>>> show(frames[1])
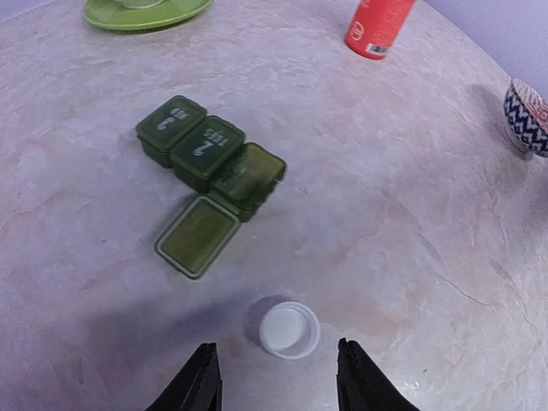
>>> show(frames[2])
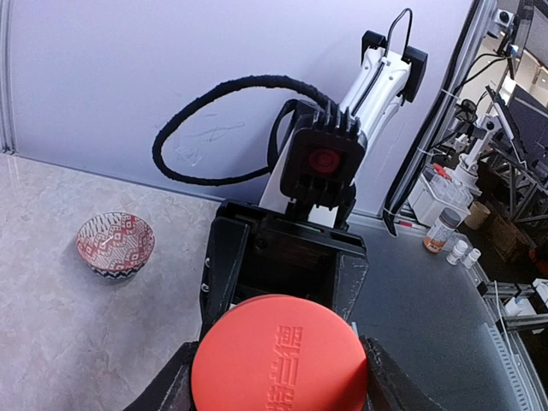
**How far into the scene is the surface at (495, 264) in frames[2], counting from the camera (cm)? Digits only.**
234.8

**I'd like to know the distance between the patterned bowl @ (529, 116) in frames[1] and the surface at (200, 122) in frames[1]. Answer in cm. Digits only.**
33.5

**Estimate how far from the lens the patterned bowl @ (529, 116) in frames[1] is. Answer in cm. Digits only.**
24.0

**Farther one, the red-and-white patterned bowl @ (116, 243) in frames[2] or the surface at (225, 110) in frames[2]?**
surface at (225, 110) in frames[2]

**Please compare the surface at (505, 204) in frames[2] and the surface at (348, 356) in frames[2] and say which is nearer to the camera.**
surface at (348, 356) in frames[2]

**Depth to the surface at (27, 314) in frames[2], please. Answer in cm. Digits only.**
29.2

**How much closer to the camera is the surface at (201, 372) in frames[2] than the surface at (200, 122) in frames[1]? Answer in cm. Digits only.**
10.1

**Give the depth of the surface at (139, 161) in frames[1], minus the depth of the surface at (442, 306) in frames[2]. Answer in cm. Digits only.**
-35.2

